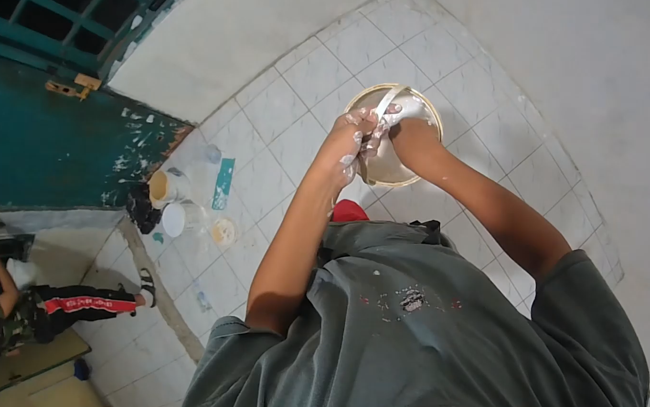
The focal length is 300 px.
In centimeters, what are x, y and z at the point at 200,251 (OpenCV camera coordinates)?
(-77.6, 28.5, 169.0)

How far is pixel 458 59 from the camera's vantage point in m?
1.307

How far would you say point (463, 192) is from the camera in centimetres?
35.1

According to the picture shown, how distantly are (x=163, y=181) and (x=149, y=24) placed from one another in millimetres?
960

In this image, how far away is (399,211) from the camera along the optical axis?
145.9cm

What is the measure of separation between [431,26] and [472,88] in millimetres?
437

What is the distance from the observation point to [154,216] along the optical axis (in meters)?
1.795

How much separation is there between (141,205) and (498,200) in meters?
2.035

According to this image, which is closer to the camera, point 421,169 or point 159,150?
point 421,169

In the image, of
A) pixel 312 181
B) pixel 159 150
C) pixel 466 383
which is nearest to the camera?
pixel 466 383

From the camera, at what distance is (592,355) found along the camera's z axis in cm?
13.9

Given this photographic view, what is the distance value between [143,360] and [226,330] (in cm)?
249.0

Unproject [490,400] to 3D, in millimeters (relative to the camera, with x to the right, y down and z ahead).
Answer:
(108, 134, 142)

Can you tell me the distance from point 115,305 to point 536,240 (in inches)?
80.47

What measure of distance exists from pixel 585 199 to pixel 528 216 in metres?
1.391

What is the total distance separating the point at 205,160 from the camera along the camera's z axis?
5.470 feet

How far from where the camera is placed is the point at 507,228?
0.319m

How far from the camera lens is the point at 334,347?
0.213 m

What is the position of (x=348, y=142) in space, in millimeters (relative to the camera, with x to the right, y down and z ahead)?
(28, -74, 351)

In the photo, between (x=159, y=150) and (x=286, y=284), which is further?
(x=159, y=150)

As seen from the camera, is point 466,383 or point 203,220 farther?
point 203,220

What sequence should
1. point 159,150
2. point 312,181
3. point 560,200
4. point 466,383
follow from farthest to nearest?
point 159,150 > point 560,200 > point 312,181 > point 466,383

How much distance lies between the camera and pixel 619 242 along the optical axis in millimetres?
996
